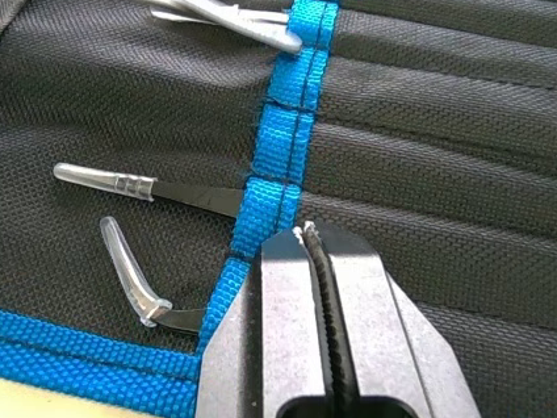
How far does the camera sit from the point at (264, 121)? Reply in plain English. Maybe 125 mm.
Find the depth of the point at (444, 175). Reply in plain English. It's roughly 121 mm from the lens.
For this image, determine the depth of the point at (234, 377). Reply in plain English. 62 mm or so.
